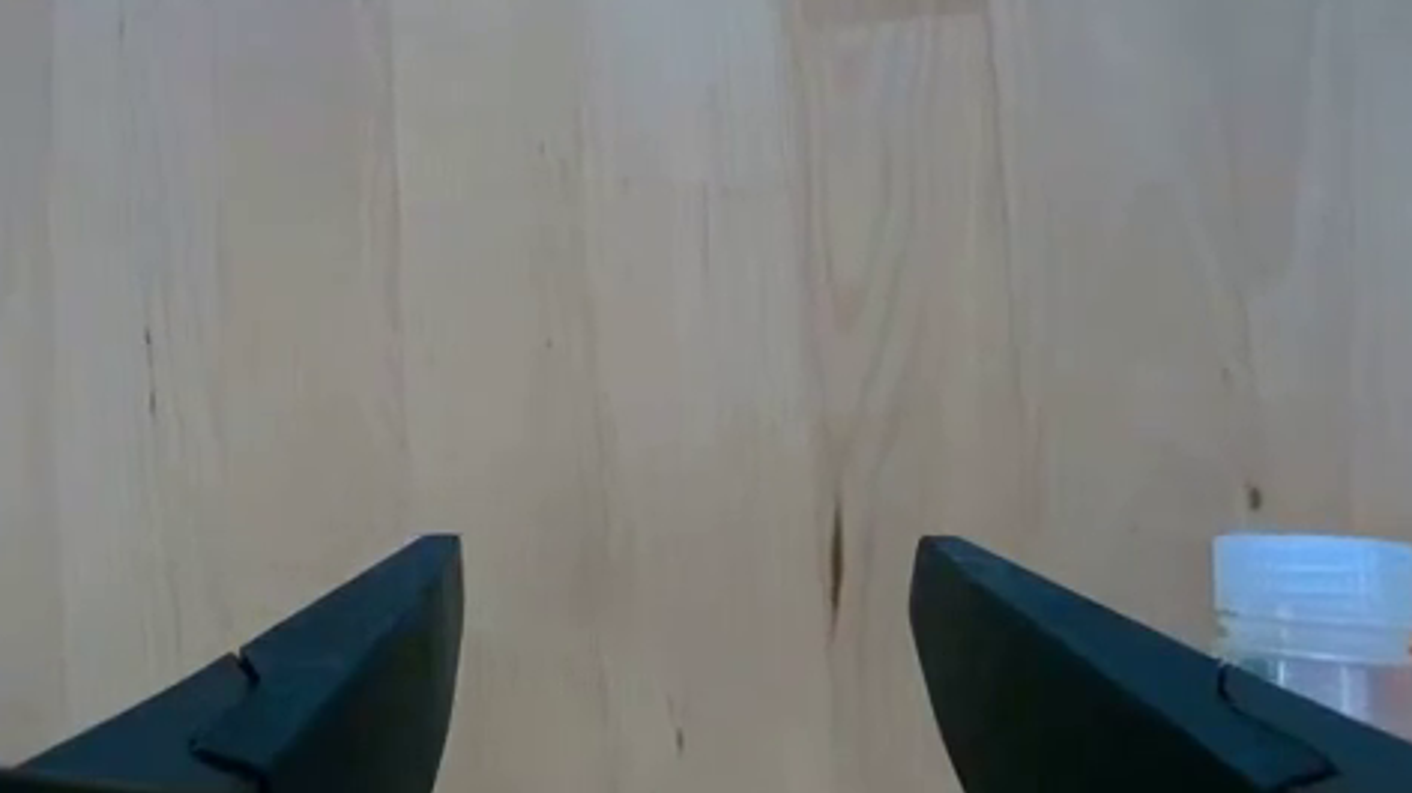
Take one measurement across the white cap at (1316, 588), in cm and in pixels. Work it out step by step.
Physical span ≈ 1.7 cm
Edge pixels: (1313, 624), (1321, 537)
Span in pixels = √((1321 - 1313)² + (624 - 537)²) = 87 px
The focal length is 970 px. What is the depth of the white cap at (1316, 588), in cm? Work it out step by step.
Distance = focal length × physical span / span in pixels = 970 × 1.7 / 87 = 19.0 cm
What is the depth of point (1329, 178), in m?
0.211
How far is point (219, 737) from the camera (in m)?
0.064
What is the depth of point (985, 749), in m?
0.088
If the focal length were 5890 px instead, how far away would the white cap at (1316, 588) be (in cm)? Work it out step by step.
Distance = focal length × physical span / span in pixels = 5890 × 1.7 / 87 = 115.1 cm
